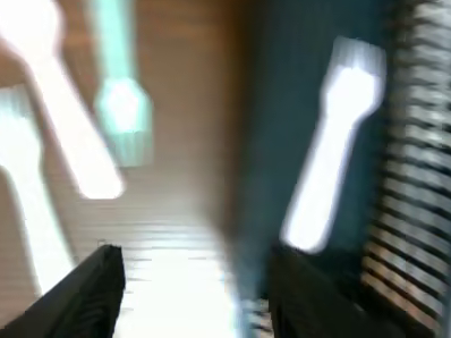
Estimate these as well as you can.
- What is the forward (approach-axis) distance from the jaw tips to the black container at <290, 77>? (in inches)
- 7.4 in or so.
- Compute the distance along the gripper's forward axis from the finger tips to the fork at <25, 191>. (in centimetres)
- About 14.2 cm along the axis.
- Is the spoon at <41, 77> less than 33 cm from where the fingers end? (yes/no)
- yes
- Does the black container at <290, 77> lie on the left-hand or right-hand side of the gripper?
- From what I can see, right.
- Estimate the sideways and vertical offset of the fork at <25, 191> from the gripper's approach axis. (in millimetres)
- Move the gripper 115 mm left and 77 mm down.
